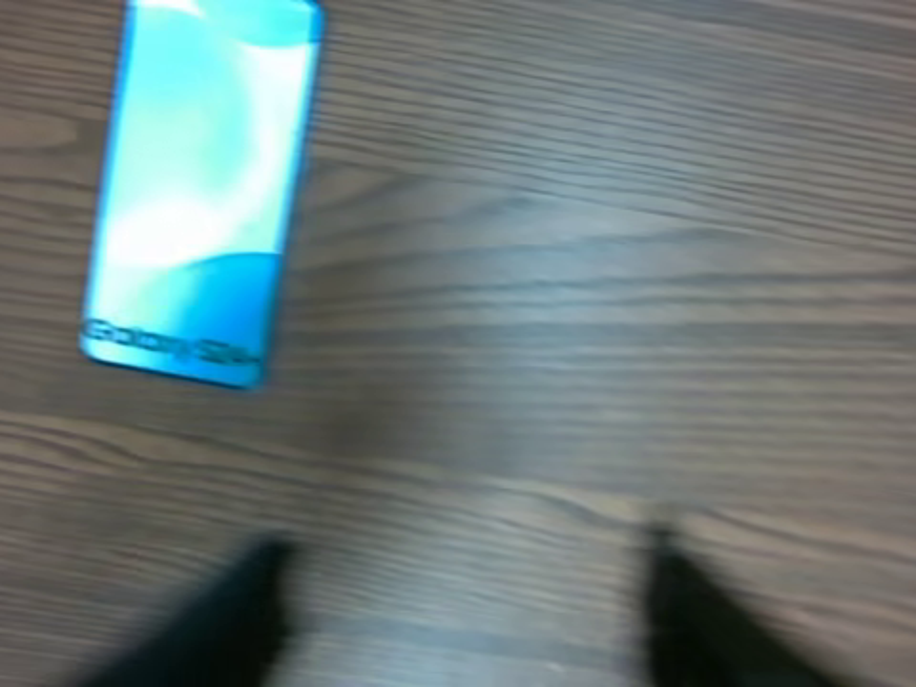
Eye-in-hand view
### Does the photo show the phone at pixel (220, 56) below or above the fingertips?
Above.

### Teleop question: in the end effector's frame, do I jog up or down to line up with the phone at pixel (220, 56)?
Up.

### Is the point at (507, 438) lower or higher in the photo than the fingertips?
Higher.

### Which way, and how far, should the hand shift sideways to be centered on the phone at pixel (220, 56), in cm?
Left: 8.7 cm.

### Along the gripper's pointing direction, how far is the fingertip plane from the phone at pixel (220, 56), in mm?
Around 193 mm.

